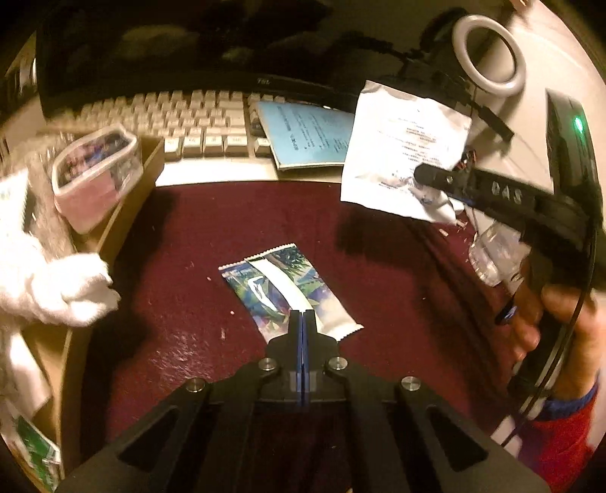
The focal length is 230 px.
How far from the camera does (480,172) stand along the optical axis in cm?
10.4

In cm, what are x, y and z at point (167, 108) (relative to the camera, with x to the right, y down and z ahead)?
(-16.8, -18.3, 21.2)

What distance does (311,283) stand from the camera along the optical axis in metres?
0.180

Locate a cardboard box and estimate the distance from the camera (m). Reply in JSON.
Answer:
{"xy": [132, 197], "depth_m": 0.122}

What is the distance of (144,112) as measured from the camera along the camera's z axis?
0.198m

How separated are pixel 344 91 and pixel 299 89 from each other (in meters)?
0.074

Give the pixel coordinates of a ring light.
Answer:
(490, 53)

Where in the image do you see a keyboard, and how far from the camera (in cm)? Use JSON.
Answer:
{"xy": [182, 121], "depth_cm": 21.3}

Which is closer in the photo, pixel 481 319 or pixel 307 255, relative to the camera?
pixel 307 255

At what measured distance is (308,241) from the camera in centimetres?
20.5

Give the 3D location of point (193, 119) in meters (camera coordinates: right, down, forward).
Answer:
(-0.128, -0.160, 0.219)

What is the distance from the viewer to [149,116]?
0.651ft

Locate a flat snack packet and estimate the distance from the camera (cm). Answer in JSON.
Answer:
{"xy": [284, 288], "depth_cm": 16.8}

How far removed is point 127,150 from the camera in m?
0.097

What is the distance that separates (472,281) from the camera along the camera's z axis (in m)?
0.249

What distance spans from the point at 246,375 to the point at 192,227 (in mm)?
139

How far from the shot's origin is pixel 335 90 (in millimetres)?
297

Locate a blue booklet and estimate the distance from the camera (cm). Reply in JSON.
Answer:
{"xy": [310, 133], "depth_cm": 25.9}

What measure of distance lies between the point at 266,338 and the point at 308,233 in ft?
0.340

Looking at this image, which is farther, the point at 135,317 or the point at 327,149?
the point at 327,149

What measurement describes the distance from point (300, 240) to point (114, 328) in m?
0.166

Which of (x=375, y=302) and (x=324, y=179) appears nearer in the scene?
(x=375, y=302)

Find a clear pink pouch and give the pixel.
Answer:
(95, 171)
